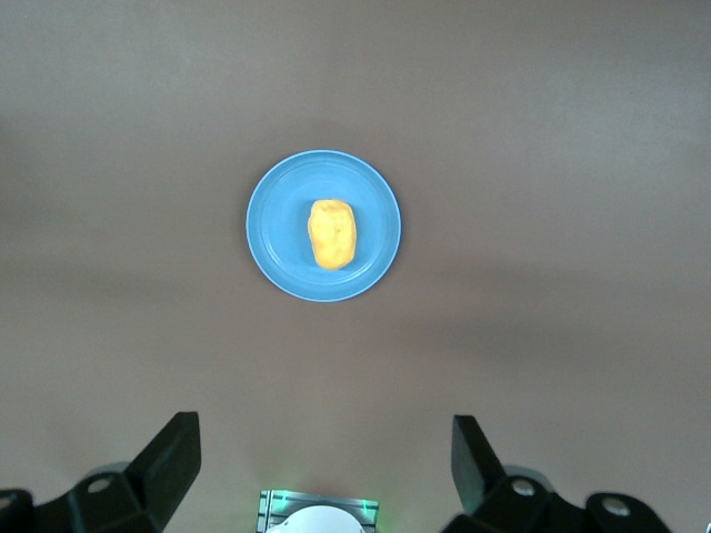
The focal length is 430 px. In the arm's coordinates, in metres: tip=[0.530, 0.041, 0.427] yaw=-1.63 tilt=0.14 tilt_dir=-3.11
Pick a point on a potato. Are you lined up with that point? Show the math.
Potato: pixel (332, 233)
Where the gripper would land: (342, 238)
Error right in the picture ≈ -0.011 m
Error up in the picture ≈ 0.006 m
Picture right, in the arm's axes = (cos(yaw), sin(yaw)) = (cos(-1.63), sin(-1.63)) = (-0.059, -0.998)
Picture up, in the arm's axes = (-sin(yaw), cos(yaw)) = (0.998, -0.059)
Move = error right × picture right + error up × picture up = -0.011 × (-0.059, -0.998) + 0.006 × (0.998, -0.059) = (0.007, 0.011) m
Goal = tip + move = (0.530, 0.041) + (0.007, 0.011) = (0.537, 0.052) m
Length of the move = √(0.007² + 0.011²) = 0.013 m
Lined up (within 0.02 m)? 0.013 < 0.02, so yes
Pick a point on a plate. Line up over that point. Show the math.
Plate: pixel (272, 229)
Where the gripper would land: (342, 238)
Error right in the picture ≈ -0.092 m
Error up in the picture ≈ 0.007 m
Picture right, in the arm's axes = (cos(yaw), sin(yaw)) = (cos(-1.63), sin(-1.63)) = (-0.059, -0.998)
Picture up, in the arm's axes = (-sin(yaw), cos(yaw)) = (0.998, -0.059)
Move = error right × picture right + error up × picture up = -0.092 × (-0.059, -0.998) + 0.007 × (0.998, -0.059) = (0.012, 0.091) m
Goal = tip + move = (0.530, 0.041) + (0.012, 0.091) = (0.542, 0.132) m
Length of the move = √(0.012² + 0.091²) = 0.092 m
Lined up before moving (within 0.02 m)? 0.092 ≥ 0.02, so no
